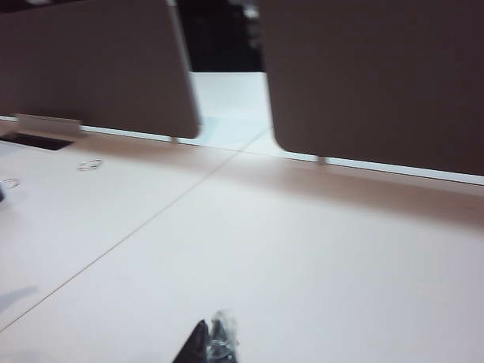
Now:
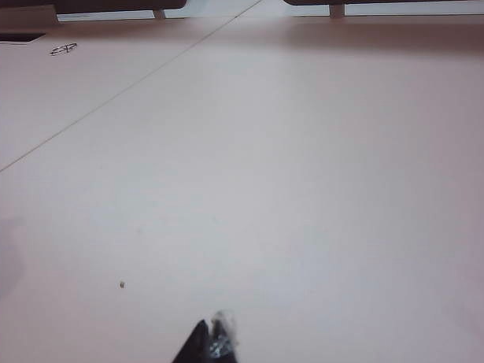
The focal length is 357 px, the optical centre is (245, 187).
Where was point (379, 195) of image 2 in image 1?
[350, 356]
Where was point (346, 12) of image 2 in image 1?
[329, 162]
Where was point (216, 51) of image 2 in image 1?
[222, 187]
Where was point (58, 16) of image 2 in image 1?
[82, 127]
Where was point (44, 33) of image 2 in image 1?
[69, 142]
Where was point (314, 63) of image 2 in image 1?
[302, 212]
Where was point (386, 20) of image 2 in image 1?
[359, 175]
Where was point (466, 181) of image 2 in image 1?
[412, 348]
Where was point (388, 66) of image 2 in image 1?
[359, 225]
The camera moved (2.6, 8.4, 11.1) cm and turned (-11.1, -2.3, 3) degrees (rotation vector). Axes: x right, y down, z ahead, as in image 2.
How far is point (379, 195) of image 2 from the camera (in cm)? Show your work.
In image 1: (350, 356)
Lens distortion: small
Without the rotation = (350, 356) rotated by (11.1, 2.3, -3) degrees = (365, 273)
Parallax in y = 273 - 195 = 78 px
Pixels from centre = 273 - 187 = 86 px
Depth = (focal length × move down - pixels from centre × move ahead) / parallax = (357 × 8.4 - 86 × 11.1) / 78 = (2998.8 - 954.6) / 78 = 2044.2 / 78 = 26.2 cm
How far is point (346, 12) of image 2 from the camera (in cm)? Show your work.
In image 1: (329, 162)
Lens distortion: small
Without the rotation = (329, 162) rotated by (11.1, 2.3, -3) degrees = (344, 85)
Parallax in y = 85 - 12 = 73 px
Pixels from centre = 85 - 187 = -102 px
Depth = (focal length × move down - pixels from centre × move ahead) / parallax = (357 × 8.4 - (-102) × 11.1) / 73 = (2998.8 - (-1132.2)) / 73 = 4131 / 73 = 56.6 cm
